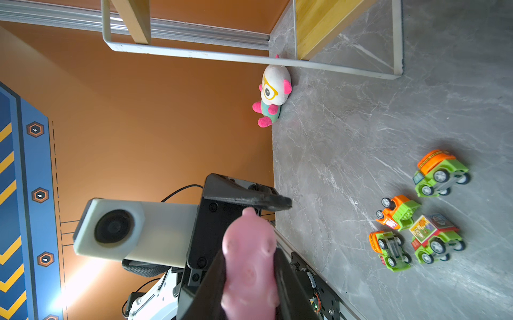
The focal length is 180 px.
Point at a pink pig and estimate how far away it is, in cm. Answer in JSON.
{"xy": [250, 300], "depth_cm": 7.5}
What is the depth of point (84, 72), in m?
0.593
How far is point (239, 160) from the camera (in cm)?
74.4
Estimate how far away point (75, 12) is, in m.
0.564
